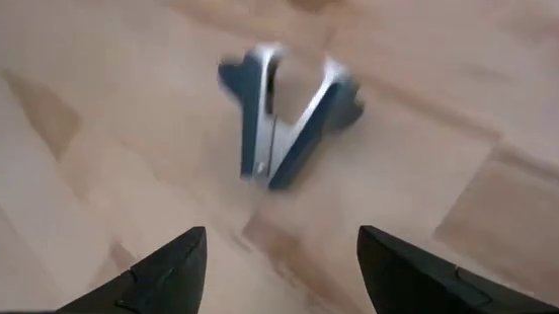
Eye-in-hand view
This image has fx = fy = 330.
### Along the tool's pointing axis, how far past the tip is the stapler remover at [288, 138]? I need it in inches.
Around 1.5 in forward.

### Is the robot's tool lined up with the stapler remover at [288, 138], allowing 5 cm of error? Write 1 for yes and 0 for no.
1

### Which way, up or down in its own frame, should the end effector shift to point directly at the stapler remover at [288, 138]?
It's up.

